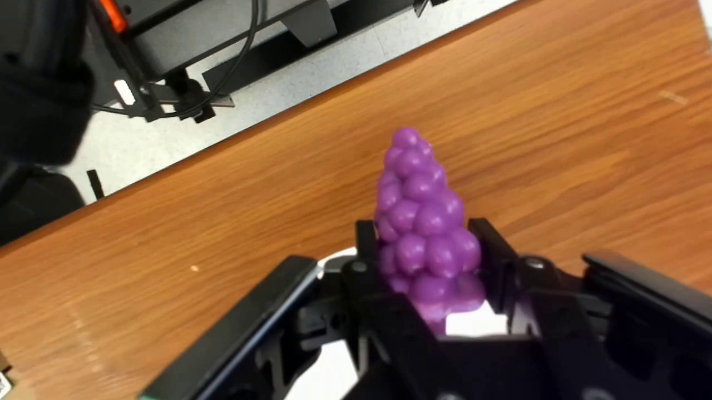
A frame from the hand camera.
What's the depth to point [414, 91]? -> About 28.0 cm
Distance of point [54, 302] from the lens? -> About 32.4 cm
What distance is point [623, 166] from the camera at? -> About 28.5 cm
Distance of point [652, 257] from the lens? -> About 29.9 cm
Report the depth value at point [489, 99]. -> About 27.9 cm
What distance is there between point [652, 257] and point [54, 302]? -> About 45.8 cm
